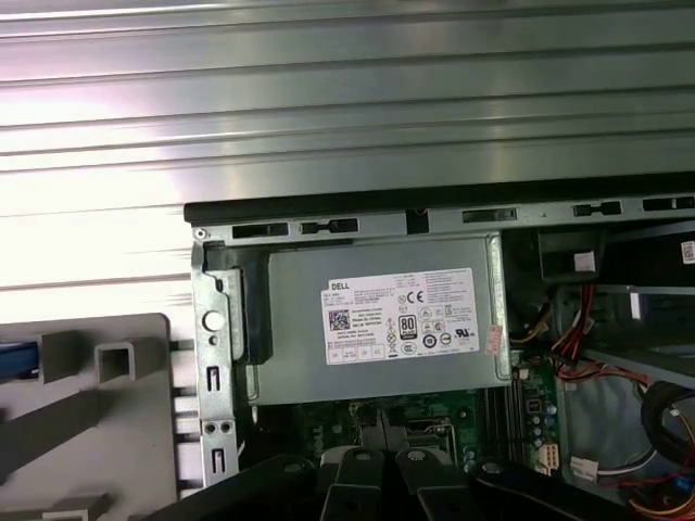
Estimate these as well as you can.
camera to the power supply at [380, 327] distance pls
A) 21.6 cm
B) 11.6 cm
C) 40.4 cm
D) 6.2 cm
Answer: A
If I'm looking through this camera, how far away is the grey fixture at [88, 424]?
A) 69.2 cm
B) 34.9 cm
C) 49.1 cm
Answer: B
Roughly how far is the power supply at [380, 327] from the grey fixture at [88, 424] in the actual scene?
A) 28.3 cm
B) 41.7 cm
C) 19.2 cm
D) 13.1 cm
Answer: A
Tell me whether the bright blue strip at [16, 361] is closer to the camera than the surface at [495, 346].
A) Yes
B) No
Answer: B
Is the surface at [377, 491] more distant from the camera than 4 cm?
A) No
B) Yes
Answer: B
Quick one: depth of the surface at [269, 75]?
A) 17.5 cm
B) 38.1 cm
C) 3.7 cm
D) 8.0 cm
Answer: B
